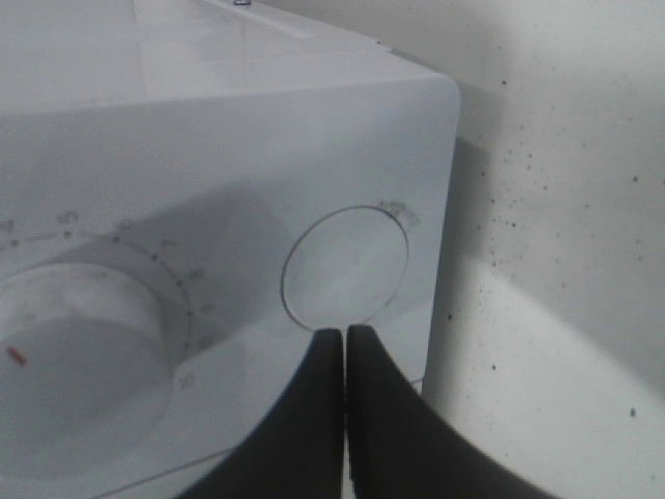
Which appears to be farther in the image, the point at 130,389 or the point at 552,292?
the point at 552,292

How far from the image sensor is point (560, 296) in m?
0.12

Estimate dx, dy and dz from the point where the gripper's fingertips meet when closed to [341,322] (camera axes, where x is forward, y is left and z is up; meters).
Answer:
(0.009, -0.002, 0.008)

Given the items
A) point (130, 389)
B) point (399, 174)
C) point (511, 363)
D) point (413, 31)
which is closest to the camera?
point (130, 389)

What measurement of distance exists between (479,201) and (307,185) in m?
0.06

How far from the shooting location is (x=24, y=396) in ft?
0.28

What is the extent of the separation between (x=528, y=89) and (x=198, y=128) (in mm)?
77

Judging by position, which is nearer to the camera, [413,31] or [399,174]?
[399,174]

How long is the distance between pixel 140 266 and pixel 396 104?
62 mm

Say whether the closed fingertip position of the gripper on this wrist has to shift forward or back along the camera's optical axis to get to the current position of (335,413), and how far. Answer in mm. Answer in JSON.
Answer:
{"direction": "back", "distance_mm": 37}

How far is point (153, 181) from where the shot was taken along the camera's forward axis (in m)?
0.10

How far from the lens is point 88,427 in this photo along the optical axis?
95 mm

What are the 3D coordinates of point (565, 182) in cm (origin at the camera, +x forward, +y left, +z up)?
(11.5, -5.1, 1.1)

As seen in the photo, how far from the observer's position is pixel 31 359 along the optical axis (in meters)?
0.09

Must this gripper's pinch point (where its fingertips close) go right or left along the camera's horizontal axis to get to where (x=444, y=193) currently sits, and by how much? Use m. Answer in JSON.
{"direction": "right", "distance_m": 0.026}

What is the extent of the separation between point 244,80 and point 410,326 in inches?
3.01

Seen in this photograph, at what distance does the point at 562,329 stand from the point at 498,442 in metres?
0.04

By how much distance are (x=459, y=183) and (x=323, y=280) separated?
55 millimetres

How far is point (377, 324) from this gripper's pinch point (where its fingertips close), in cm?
2.0

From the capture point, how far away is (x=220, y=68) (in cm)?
11.8

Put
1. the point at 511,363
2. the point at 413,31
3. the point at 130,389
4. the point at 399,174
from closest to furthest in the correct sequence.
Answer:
the point at 130,389, the point at 399,174, the point at 511,363, the point at 413,31

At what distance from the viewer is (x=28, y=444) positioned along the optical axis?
92mm

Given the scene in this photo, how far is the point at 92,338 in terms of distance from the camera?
87mm

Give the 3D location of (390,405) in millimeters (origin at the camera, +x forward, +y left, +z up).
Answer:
(85, -9, -28)

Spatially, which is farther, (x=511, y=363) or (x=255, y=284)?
(x=511, y=363)

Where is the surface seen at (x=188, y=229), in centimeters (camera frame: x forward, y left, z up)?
(10.1, 2.8, 0.0)

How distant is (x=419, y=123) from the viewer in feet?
0.37
